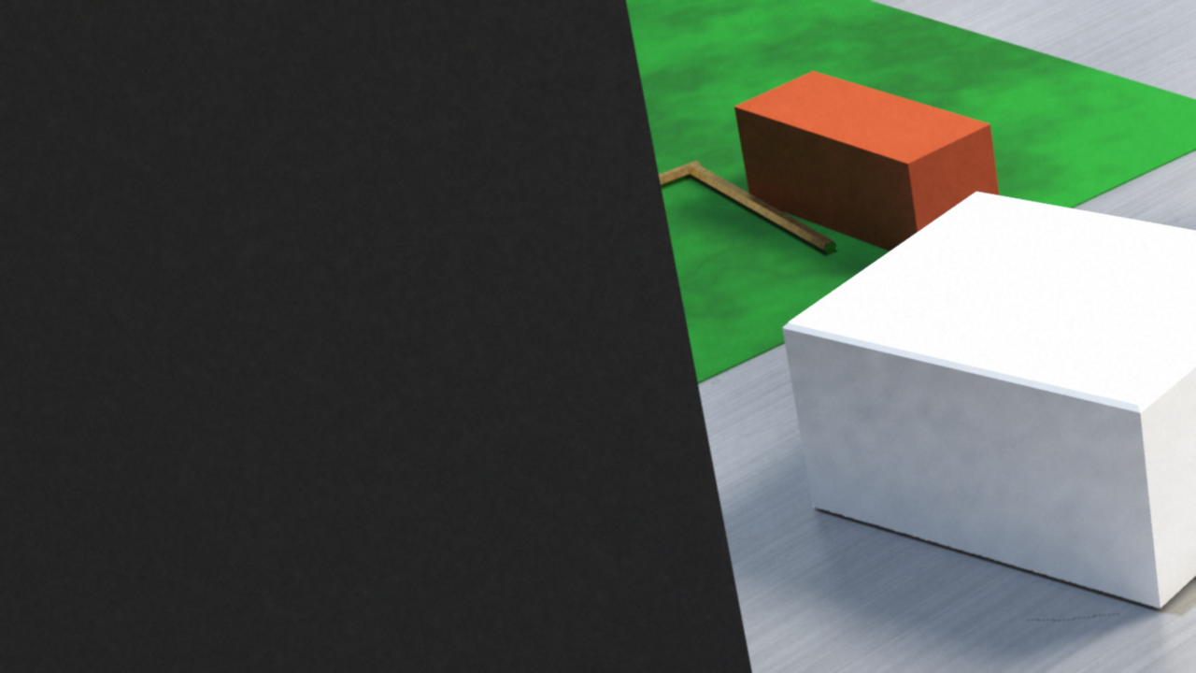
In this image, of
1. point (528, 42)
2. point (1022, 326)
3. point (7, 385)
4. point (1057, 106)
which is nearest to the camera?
point (7, 385)

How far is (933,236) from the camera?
0.444 metres

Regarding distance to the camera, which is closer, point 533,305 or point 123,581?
point 123,581

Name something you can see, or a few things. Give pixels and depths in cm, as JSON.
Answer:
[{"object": "hex key", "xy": [748, 203], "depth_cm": 55.4}]

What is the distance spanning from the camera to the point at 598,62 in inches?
10.49

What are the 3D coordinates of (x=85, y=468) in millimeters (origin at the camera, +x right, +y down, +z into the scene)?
(-48, 12, 242)

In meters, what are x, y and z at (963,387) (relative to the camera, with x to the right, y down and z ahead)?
(0.057, 0.008, 0.403)

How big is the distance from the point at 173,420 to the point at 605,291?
0.170 ft

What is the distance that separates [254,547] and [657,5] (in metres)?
0.445

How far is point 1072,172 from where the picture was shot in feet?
1.781

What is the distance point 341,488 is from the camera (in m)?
0.260

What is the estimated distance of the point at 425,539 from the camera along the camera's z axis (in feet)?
0.881

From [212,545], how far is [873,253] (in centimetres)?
29.1

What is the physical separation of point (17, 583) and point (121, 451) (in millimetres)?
15

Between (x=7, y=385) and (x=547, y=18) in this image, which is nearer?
(x=7, y=385)

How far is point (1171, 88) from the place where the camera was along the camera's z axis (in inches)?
22.60

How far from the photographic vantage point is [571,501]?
27.9 centimetres

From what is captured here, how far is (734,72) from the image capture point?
630mm
